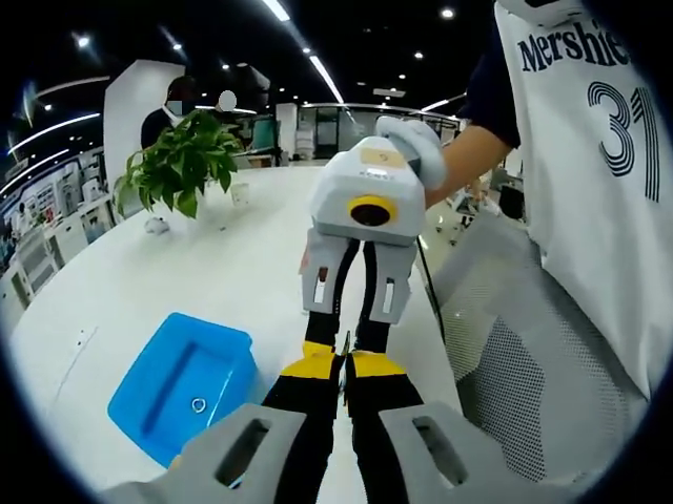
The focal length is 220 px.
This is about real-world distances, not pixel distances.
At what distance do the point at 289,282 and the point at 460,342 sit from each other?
301 mm

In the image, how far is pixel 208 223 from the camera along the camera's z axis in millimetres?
600

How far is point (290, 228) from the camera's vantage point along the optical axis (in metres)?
0.566

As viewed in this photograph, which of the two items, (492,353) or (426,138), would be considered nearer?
(426,138)

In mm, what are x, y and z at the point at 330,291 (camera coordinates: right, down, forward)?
(-7, 28, 161)

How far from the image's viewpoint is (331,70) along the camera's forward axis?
3.681m

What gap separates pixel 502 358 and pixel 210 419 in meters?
0.330

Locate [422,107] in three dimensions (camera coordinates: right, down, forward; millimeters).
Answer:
(2352, -4200, 5099)

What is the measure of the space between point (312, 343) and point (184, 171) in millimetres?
473

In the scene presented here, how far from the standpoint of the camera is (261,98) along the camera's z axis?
4.930 ft

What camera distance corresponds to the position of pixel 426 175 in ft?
0.436

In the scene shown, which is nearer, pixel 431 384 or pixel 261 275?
pixel 431 384

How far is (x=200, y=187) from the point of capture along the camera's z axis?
1.539 feet

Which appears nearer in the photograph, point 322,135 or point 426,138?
point 426,138

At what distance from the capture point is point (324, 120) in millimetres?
5476

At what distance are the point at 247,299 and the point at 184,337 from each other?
4.84 inches

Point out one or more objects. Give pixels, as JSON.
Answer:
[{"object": "tweezers", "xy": [344, 352]}]

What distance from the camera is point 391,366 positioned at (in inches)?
3.62
